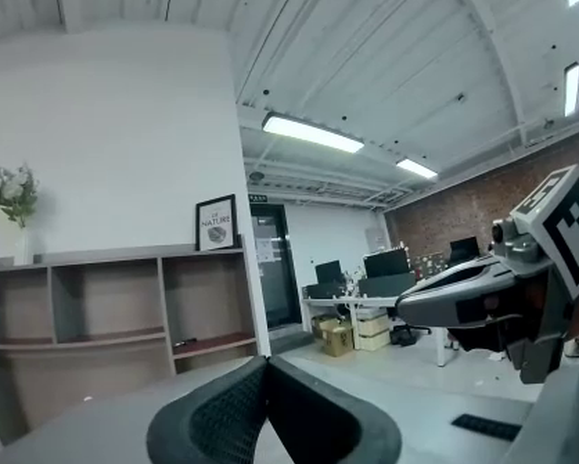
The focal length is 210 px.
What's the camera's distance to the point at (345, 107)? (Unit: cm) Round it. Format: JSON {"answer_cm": 245}
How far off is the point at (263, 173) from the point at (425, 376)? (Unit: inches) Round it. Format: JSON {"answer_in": 129}
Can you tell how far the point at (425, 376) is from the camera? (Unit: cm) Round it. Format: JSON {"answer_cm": 169}
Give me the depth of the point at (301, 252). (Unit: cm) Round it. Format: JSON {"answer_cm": 442}
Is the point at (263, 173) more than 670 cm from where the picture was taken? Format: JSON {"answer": false}
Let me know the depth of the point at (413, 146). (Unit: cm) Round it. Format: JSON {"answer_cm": 345}
